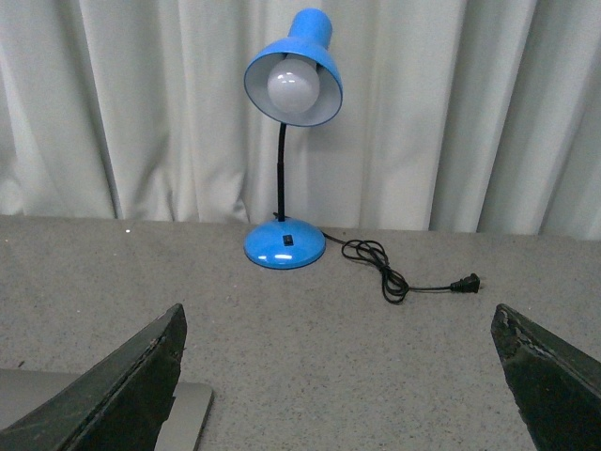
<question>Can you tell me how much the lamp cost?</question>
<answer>No, I can't tell the lamp's price from this photo.</answer>
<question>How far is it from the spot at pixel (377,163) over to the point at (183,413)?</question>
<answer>19.0 in.</answer>
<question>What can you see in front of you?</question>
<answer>I see a blue desk lamp with its coiled black power cord on a grey speckled surface, with a white curtain behind it and part of a flat grey object at the lower left.</answer>
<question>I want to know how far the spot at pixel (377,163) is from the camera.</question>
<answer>25.7 in.</answer>
